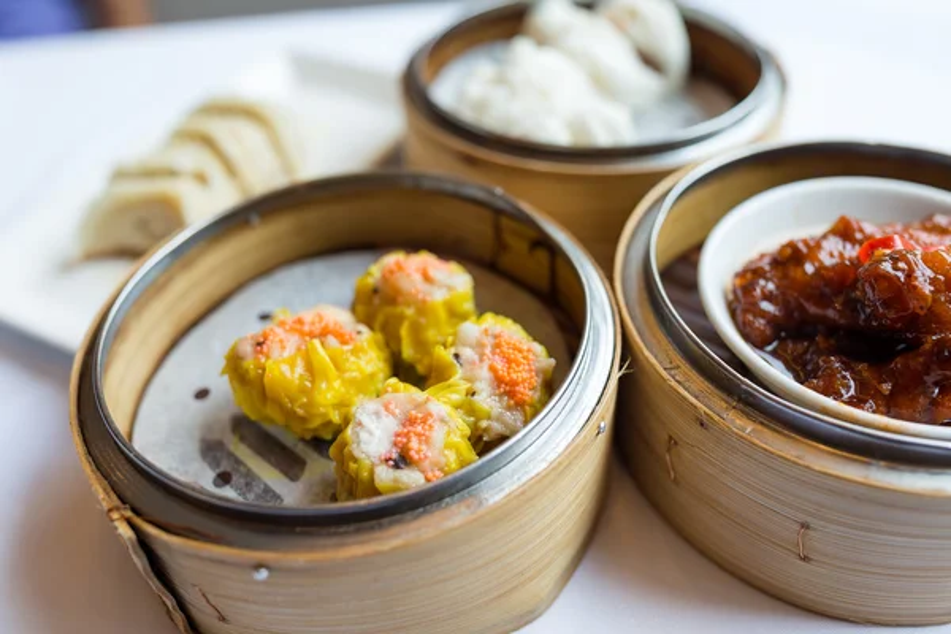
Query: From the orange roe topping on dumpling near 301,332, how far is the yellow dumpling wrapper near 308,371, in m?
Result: Straight line: 0.015 m.
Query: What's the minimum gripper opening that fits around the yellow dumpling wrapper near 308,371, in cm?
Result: Looks like 4.6 cm.
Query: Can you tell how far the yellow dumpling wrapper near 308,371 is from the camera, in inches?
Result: Maybe 14.9 in.
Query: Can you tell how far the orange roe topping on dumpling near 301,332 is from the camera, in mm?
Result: The orange roe topping on dumpling near 301,332 sits about 387 mm away.
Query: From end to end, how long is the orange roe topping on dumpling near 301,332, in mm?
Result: Roughly 28 mm at its longest.
